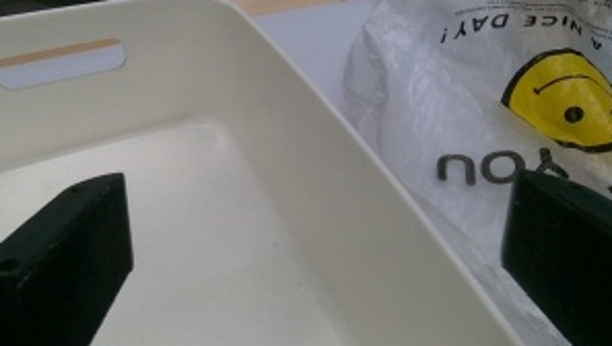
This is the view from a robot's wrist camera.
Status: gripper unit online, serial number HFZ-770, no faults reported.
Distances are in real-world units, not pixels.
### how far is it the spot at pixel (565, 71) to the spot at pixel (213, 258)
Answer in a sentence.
From the spot at pixel (565, 71) to the spot at pixel (213, 258) it is 0.292 m.

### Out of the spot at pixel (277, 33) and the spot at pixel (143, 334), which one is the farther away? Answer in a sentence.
Ranking the spot at pixel (277, 33) and the spot at pixel (143, 334) by depth, the farther comes out as the spot at pixel (277, 33).

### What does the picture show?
A robot gripper's view of a cream plastic bin next to a plastic bag with a smiley face on it.

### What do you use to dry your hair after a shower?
A towel or hair dryer

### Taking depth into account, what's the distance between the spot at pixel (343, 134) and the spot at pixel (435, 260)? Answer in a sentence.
The distance from the spot at pixel (343, 134) to the spot at pixel (435, 260) is 0.064 m.

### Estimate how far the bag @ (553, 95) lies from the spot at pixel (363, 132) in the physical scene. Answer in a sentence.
A straight line from the spot at pixel (363, 132) to the bag @ (553, 95) would be 0.142 m long.

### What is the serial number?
The serial number is HFZ-770.

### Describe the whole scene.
A pale, empty-looking plastic bin with a cut-out handle fills the left and centre of the view. To its right lies a crinkled, translucent plastic bag printed with a yellow smiley face and dark lettering that appears upside down. Two dark gripper fingers reach in from the left and right edges.

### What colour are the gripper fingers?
Black

